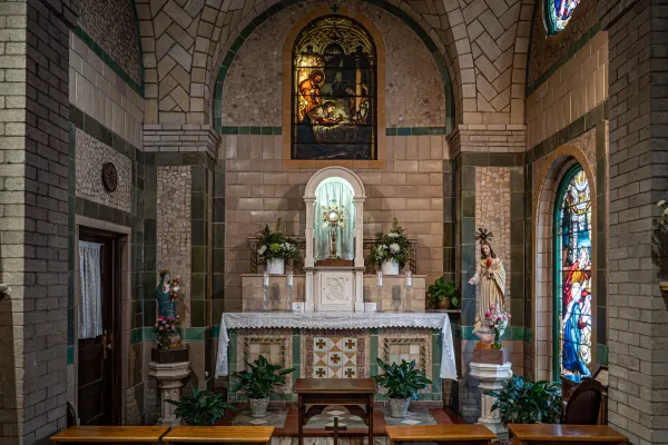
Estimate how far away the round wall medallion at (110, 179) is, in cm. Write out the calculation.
Edges: (109, 161), (109, 192)
True size ~ 37.4 cm
Size in the image = 192 - 161 = 31 px
Focal length ~ 700 px
Depth = focal length * true size / size in the image = 700 * 37.4 / 31 = 844.5 cm
